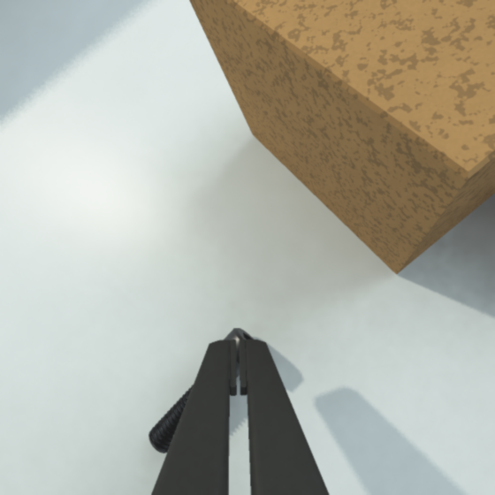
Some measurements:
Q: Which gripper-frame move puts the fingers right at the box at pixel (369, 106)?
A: 2.7 centimetres right; 8.2 centimetres up; 1.9 centimetres back.
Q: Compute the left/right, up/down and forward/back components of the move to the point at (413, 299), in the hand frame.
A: 7.2 centimetres right; 0.6 centimetres up; 1.6 centimetres forward.
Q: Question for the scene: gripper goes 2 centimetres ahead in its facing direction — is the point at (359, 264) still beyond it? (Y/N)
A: Y.
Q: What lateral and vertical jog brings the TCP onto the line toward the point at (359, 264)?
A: 5.4 centimetres right; 1.3 centimetres up.
